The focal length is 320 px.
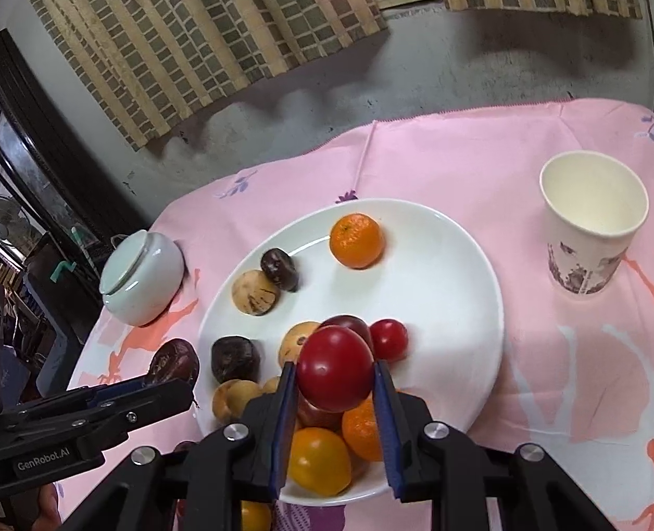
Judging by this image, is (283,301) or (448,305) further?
(283,301)

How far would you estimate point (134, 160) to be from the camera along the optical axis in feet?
3.676

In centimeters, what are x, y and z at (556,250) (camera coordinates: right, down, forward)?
(14.3, -1.2, 16.3)

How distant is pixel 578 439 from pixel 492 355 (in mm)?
81

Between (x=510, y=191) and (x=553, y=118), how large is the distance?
15.0cm

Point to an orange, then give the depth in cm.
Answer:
[360, 429], 15.8 cm

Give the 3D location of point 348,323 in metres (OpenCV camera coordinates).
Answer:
(0.012, 0.034, 0.185)

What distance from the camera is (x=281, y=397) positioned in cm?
9.1

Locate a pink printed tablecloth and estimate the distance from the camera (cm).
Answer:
(576, 367), 14.8 cm

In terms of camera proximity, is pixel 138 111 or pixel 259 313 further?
pixel 138 111

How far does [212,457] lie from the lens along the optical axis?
0.062 meters

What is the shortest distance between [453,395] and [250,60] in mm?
834

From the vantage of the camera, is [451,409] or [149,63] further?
[149,63]

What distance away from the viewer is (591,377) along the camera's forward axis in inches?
5.45

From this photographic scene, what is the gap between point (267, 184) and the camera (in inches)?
17.83

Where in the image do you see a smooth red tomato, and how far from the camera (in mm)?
[335, 370], 106 mm

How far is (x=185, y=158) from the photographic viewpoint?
107.5cm

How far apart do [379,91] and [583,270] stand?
779 millimetres

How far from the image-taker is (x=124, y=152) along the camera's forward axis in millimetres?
1091

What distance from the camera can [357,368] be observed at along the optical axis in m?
0.107
